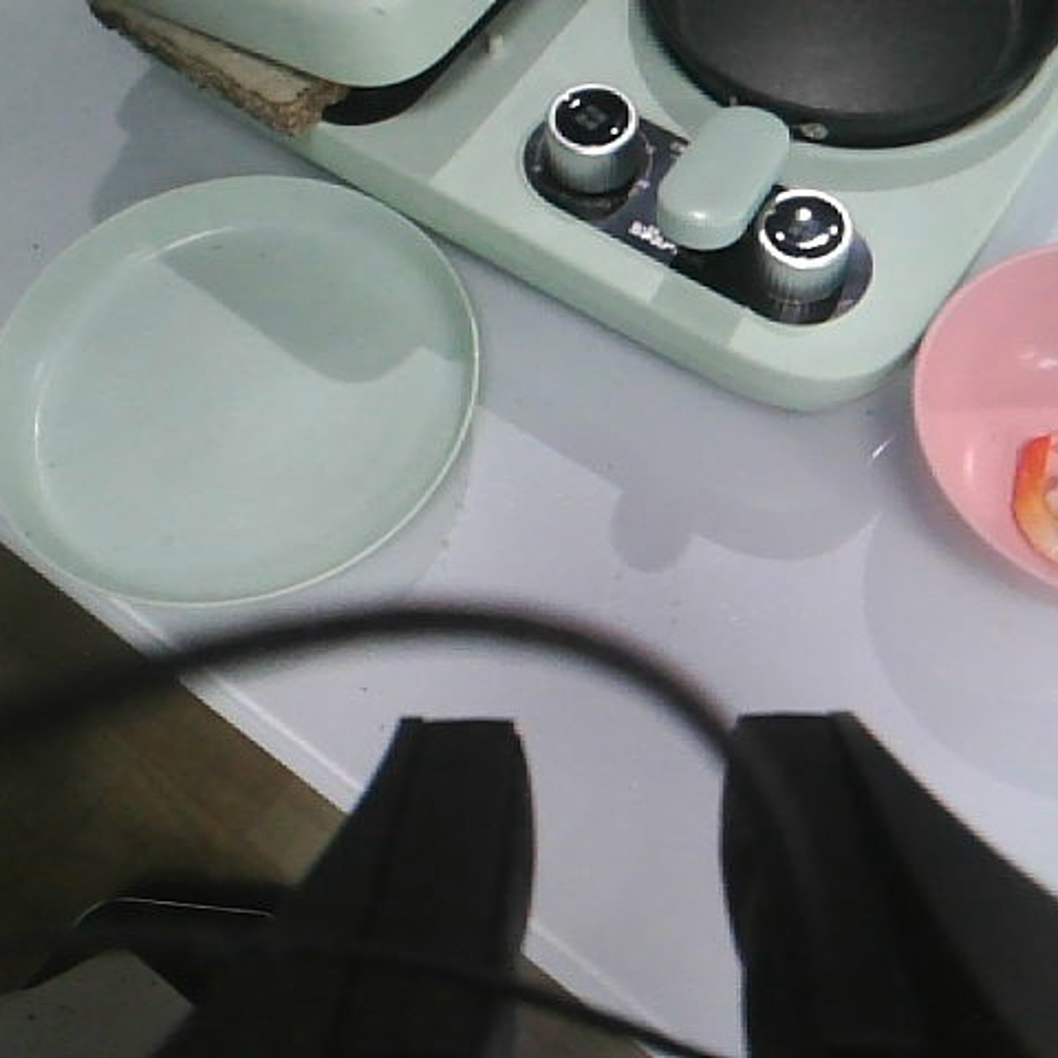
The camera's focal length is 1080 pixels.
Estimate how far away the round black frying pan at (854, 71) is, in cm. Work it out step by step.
Real span ≈ 12.3 cm
Opposite edges: (688, 73), (1034, 73)
Span in the image = 1034 - 688 = 346 px
Distance from the camera = focal length · real span / span in the image = 1080 · 12.3 / 346 = 38.4 cm
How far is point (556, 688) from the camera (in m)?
0.38
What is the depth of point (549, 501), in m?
0.41
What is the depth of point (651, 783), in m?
0.37
